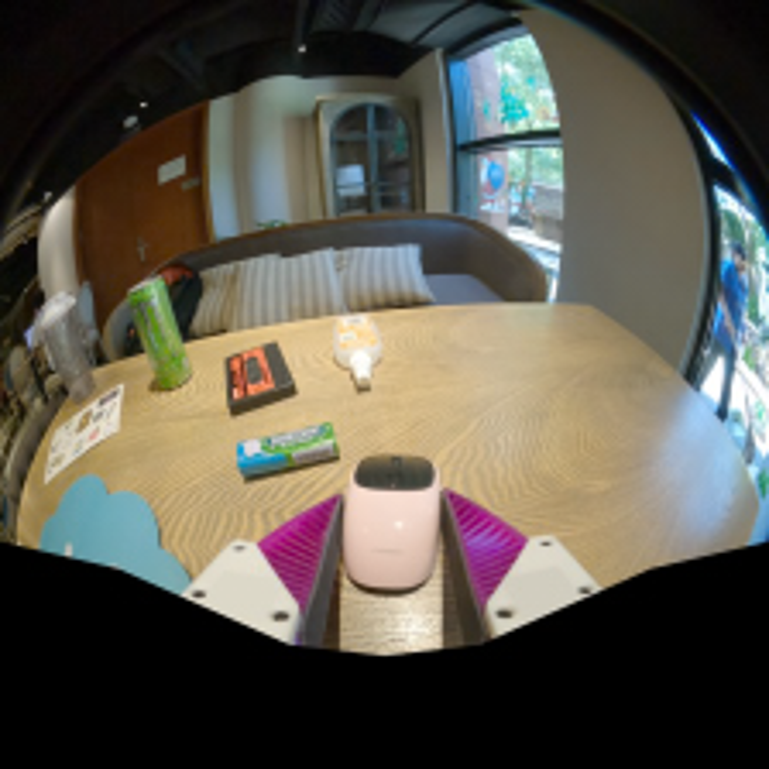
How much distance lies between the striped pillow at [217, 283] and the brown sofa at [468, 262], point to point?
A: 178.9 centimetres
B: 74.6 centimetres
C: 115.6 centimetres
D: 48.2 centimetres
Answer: C
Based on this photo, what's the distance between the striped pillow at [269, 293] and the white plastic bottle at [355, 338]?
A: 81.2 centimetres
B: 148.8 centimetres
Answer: A
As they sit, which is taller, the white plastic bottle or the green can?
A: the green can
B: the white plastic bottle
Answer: A
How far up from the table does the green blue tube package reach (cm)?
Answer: 2.2 centimetres
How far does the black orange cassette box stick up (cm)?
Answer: 1.7 centimetres
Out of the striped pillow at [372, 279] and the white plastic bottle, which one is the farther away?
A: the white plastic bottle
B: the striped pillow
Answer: B
